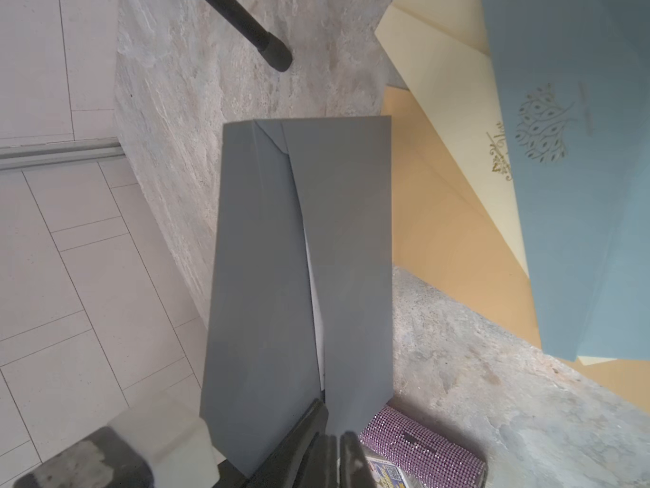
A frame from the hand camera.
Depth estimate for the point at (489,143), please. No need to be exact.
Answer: 0.18 metres
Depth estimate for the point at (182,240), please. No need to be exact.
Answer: 0.61 metres
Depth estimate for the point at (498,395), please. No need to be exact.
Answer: 0.22 metres
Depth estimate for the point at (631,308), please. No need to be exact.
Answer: 0.15 metres
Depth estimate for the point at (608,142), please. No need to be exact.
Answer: 0.14 metres
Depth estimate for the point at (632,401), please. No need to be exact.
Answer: 0.16 metres
